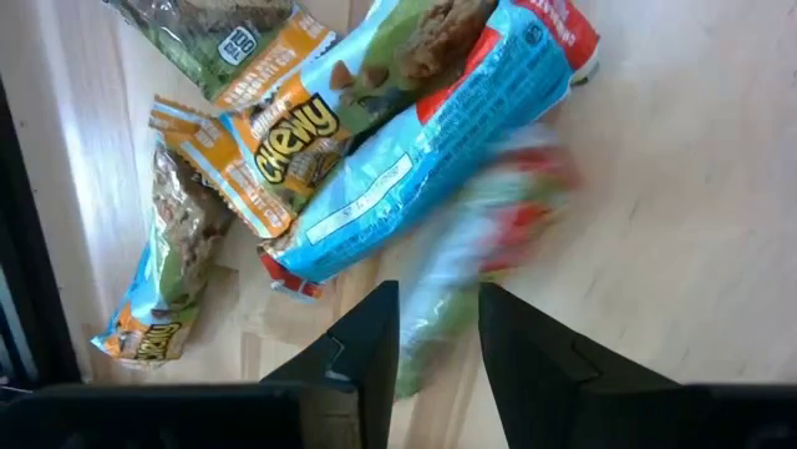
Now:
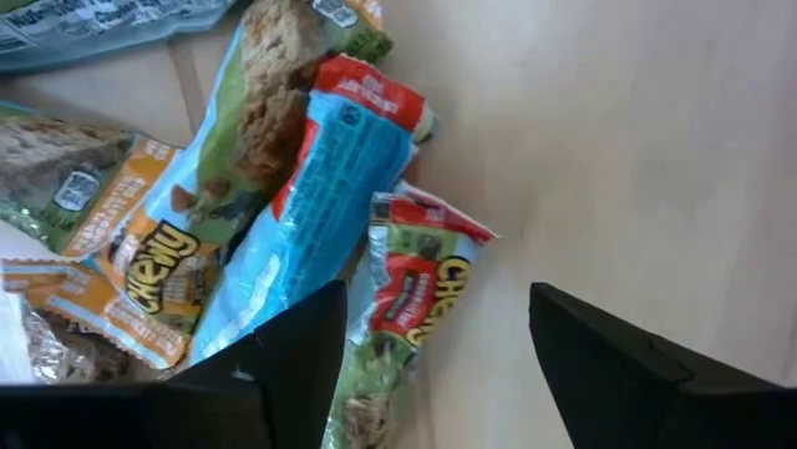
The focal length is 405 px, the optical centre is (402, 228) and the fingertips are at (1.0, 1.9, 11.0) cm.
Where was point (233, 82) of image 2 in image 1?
out of view
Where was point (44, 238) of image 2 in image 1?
[201, 84]
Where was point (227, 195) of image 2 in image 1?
[381, 85]
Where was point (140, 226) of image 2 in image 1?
[292, 94]
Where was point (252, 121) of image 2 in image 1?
[434, 15]
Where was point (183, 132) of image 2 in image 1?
[340, 15]
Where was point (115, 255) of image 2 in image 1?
[257, 117]
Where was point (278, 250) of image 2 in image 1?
[412, 153]
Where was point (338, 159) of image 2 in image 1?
[505, 76]
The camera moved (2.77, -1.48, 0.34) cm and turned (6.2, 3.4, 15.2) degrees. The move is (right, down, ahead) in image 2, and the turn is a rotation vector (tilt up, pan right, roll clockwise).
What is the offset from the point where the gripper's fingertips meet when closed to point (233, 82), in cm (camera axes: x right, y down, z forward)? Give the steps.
Same point in image 1: out of view, so can't triangulate
Depth ~ 10.3 cm
Right of the camera = (x - centre x) * depth / focal length = (233 - 402) * 10.3 / 405 = -4.3 cm
Down from the camera = (y - centre y) * depth / focal length = (82 - 228) * 10.3 / 405 = -3.7 cm
From the fingertips = (right, down, depth) - fingertips = (-4.3, -3.7, 10.3) - (1.0, 1.9, 11.0) = (-5.3, -5.6, -0.7) cm
Between the fingers? no
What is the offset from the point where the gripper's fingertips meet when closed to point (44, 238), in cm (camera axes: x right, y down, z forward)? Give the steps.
Same point in image 1: (201, 84)
Lens distortion: small
Without the rotation = (201, 84) rotated by (-6.2, -3.4, -15.2) degrees = (150, 188)
Parallax in x = 150 - 44 = 106 px
Pixels from centre = 150 - 402 = -252 px
Depth = (focal length * move right - pixels from centre * move ahead) / parallax = (405 * 2.77 - (-252) * 0.34) / 106 = (1121.85 - (-85.68)) / 106 = 1207.53 / 106 = 11.4 cm
Right of the camera = (x - centre x) * depth / focal length = (44 - 402) * 11.4 / 405 = -10.1 cm
Down from the camera = (y - centre y) * depth / focal length = (238 - 228) * 11.4 / 405 = 0.3 cm
From the fingertips = (right, down, depth) - fingertips = (-10.1, 0.3, 11.4) - (1.0, 1.9, 11.0) = (-11.1, -1.6, 0.4) cm
Between the fingers? no
